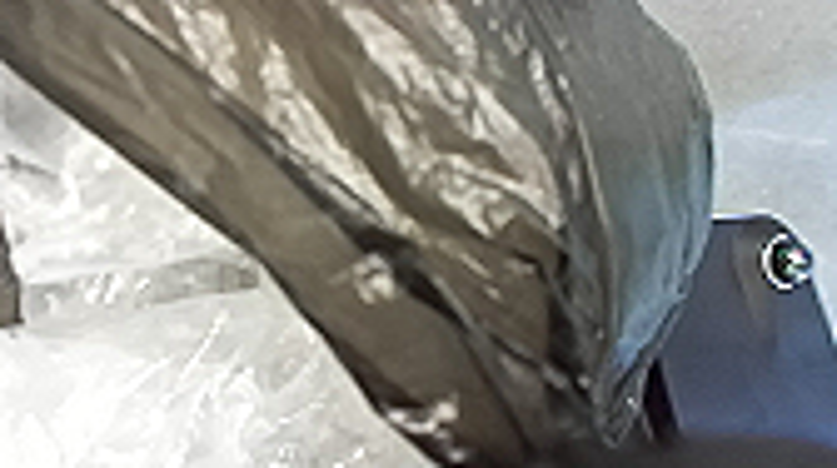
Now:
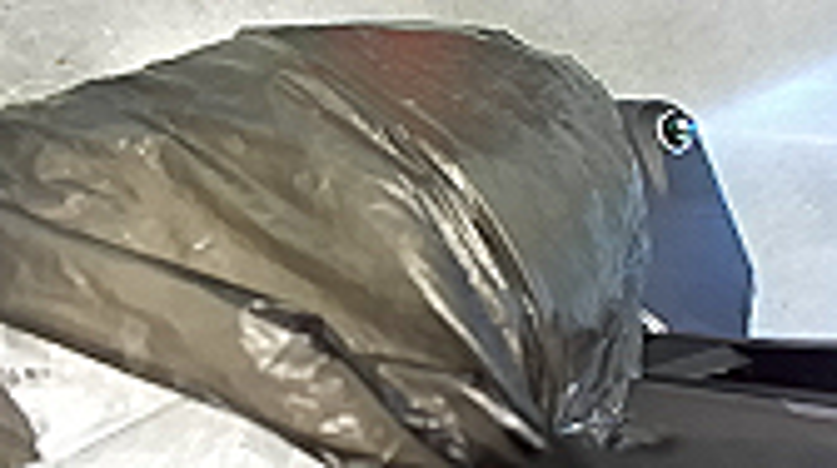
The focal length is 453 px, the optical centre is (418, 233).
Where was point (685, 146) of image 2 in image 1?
[794, 281]
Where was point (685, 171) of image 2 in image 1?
[791, 314]
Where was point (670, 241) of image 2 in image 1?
[773, 405]
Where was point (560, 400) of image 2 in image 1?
out of view
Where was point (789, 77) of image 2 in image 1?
out of view
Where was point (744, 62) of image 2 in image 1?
[799, 113]
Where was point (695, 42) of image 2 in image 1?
[749, 91]
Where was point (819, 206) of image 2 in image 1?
out of view
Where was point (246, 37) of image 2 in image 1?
out of view
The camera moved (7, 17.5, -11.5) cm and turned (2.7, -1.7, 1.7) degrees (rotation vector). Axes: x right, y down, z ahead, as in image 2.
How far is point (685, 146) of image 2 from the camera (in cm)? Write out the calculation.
Match in image 1: (794, 281)
Lens distortion: small
Without the rotation = (794, 281) rotated by (-2.7, 1.7, -1.7) degrees = (821, 292)
Disparity in y = 292 - 146 = 146 px
Pixels from centre = 292 - 233 = 59 px
Depth = (focal length · move down - pixels from centre · move ahead) / disparity = (453 · 17.5 - 59 · (-11.5)) / 146 = (7927.5 - (-678.5)) / 146 = 8606 / 146 = 58.9 cm
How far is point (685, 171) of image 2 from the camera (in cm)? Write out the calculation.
Match in image 1: (791, 314)
Lens distortion: small
Without the rotation = (791, 314) rotated by (-2.7, 1.7, -1.7) degrees = (820, 327)
Disparity in y = 327 - 171 = 156 px
Pixels from centre = 327 - 233 = 94 px
Depth = (focal length · move down - pixels from centre · move ahead) / disparity = (453 · 17.5 - 94 · (-11.5)) / 156 = (7927.5 - (-1081)) / 156 = 9008.5 / 156 = 57.7 cm
